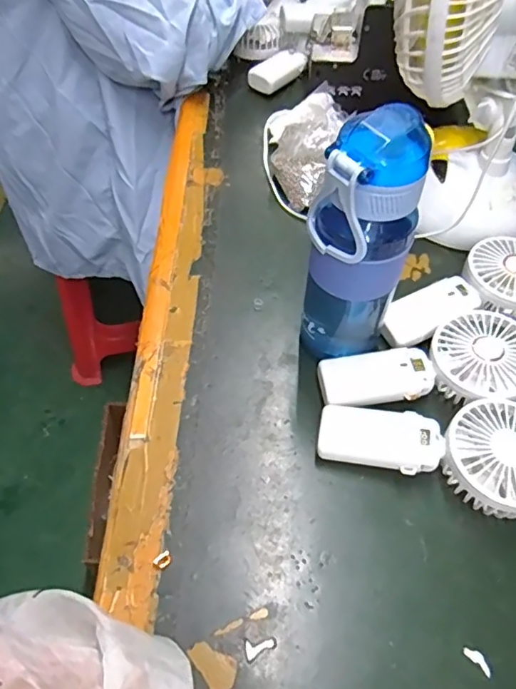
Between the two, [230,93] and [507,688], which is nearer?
[507,688]

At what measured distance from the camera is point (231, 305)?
0.54 m

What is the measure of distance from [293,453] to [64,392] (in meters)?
0.94

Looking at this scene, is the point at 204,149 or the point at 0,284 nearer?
the point at 204,149

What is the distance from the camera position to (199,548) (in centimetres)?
40.0

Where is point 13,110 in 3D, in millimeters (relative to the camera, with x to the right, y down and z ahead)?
(-351, -335, 773)

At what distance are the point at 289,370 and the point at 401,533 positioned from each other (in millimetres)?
168

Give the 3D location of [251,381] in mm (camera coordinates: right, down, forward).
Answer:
(-5, 34, 488)

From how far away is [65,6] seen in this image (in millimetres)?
650

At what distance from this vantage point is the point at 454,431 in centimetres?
41.8

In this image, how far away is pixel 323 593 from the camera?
0.38 metres

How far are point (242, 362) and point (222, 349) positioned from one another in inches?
0.96

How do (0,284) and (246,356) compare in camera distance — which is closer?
(246,356)

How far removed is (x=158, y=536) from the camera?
0.40 metres

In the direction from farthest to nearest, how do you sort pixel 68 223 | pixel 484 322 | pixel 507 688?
1. pixel 68 223
2. pixel 484 322
3. pixel 507 688

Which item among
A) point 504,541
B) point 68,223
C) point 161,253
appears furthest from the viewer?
point 68,223

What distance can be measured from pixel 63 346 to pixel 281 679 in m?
1.13

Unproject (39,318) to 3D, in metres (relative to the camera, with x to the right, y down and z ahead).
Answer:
(-0.584, -0.070, 1.439)

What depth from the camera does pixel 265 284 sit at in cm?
55.3

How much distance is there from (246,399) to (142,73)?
46.7 cm

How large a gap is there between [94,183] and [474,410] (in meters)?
0.66

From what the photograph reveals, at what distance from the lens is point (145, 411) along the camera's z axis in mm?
465

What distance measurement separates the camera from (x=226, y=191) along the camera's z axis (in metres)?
0.65
